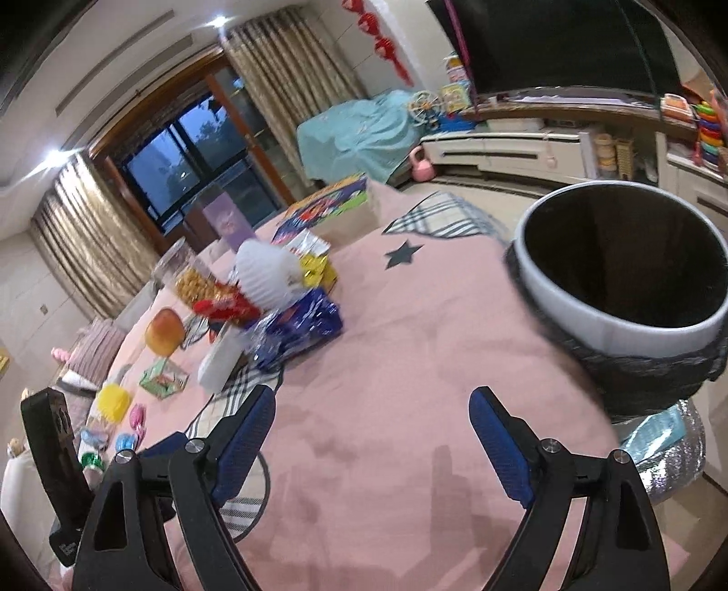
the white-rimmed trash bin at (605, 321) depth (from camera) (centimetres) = 10
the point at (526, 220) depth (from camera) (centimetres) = 20
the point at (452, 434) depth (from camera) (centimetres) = 14
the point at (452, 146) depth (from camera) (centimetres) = 140
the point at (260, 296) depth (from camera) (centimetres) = 25
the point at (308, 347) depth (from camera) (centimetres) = 26
